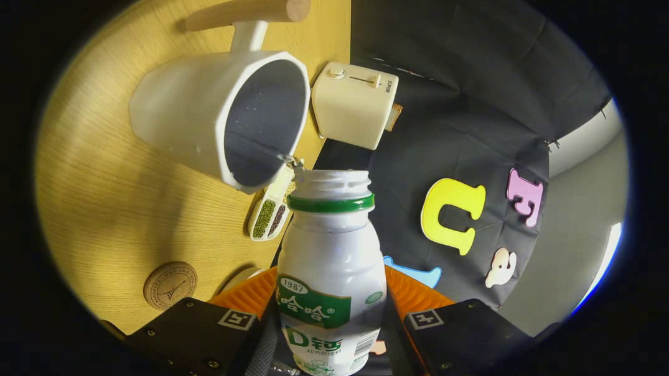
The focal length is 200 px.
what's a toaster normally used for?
It's used to brown slices of bread with heat.
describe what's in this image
A gripper holds a white bottle with a green band near a white cup, with a cream toy toaster and colorful letters on a wood and black surface.
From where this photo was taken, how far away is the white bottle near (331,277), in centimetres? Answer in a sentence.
The white bottle near (331,277) sits about 8.2 centimetres away.
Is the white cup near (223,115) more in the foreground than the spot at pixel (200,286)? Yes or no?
Yes.
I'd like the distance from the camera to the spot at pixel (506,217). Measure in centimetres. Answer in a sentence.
The camera is 74.6 centimetres from the spot at pixel (506,217).
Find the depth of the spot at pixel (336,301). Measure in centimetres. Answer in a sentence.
The depth is 8.0 centimetres.
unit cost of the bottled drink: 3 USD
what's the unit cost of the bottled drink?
3 USD
